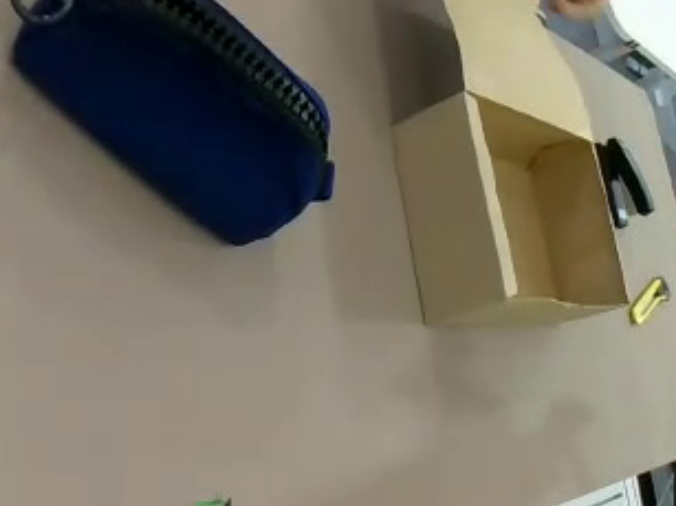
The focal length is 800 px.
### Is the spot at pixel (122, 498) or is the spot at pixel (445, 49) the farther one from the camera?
the spot at pixel (445, 49)

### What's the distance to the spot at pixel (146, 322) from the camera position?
I'd estimate 476 mm.

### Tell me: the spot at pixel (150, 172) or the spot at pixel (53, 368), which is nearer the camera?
the spot at pixel (53, 368)

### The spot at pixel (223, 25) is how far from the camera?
447 mm or so.

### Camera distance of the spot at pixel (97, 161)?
478 mm, roughly.

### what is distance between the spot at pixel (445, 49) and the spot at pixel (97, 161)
Just about 452 mm.

